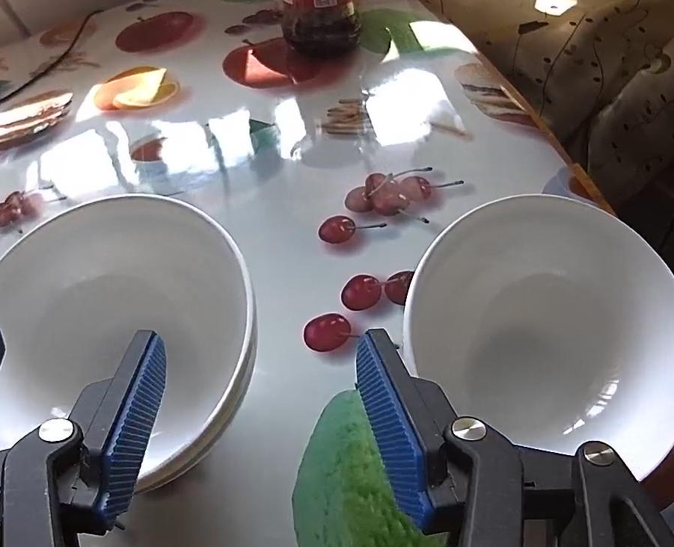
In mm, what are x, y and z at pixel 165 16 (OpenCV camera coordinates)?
(-171, -266, 398)

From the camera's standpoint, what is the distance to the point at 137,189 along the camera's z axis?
256 millimetres

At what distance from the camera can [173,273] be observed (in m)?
0.16

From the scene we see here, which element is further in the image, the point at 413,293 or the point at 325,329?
the point at 325,329

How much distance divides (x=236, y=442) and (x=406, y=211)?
0.14 meters

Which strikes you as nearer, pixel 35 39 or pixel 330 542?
pixel 330 542

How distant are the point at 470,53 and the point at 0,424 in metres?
0.38

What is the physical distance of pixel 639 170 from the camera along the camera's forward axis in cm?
40.6

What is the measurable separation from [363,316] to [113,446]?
144mm

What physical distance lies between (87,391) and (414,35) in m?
0.36

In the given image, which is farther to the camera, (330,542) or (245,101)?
(245,101)

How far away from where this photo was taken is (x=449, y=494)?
0.245 feet

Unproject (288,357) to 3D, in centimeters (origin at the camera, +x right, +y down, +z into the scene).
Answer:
(-2.0, 3.7, 19.7)

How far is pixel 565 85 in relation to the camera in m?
0.40

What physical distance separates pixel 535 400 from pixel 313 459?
9.3 centimetres

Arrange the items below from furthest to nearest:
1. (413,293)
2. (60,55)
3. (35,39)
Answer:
(35,39)
(60,55)
(413,293)

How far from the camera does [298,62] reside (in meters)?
0.33

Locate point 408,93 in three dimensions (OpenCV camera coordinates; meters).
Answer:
(0.052, -0.121, 0.297)

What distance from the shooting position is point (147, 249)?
0.16m

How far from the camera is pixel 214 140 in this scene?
0.28m

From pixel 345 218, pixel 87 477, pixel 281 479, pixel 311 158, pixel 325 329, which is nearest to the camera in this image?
pixel 87 477

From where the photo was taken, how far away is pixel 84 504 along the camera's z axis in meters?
0.06

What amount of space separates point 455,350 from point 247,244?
120mm
